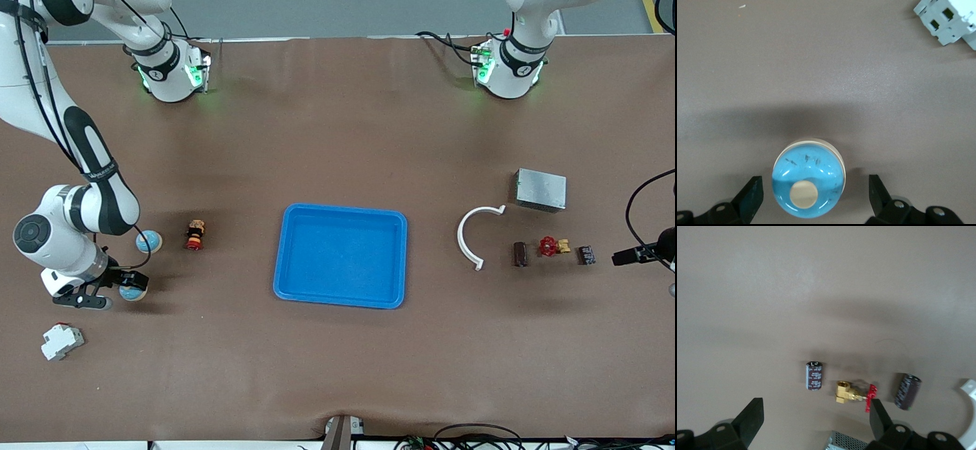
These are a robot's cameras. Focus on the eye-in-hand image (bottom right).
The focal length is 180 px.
Q: My fingers vs the bigger dark electrolytic capacitor at (907, 391): how far apart, left to right?
A: 15.4 cm to the right or so.
Q: gripper pushed 10 cm where it points... still short of the bigger dark electrolytic capacitor at (907, 391)? (yes/no)
A: Yes.
